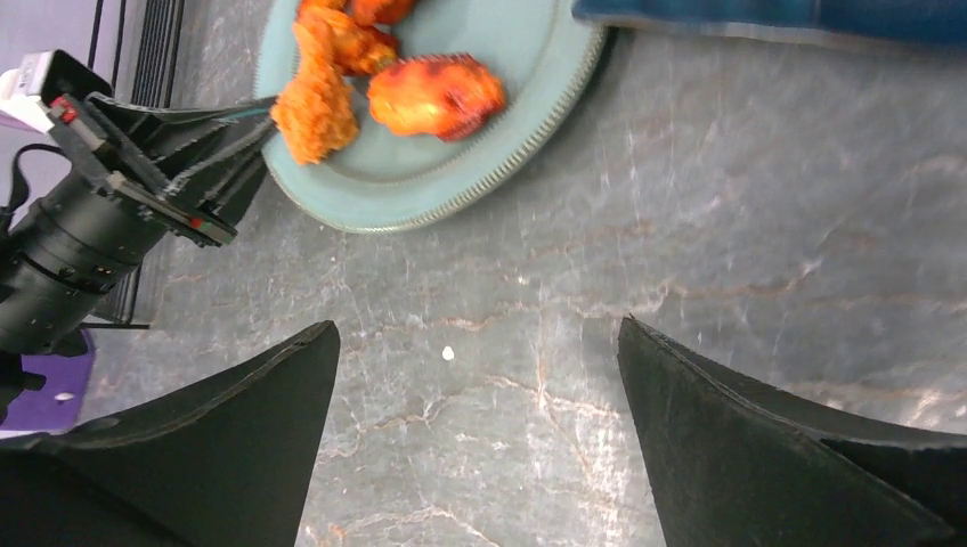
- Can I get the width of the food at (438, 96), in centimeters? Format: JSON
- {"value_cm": 4.1}
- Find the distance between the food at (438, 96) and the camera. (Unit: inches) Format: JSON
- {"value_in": 9.1}
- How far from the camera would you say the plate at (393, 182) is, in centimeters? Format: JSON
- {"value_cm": 24.9}
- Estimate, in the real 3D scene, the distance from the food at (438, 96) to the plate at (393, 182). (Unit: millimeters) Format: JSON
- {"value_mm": 48}
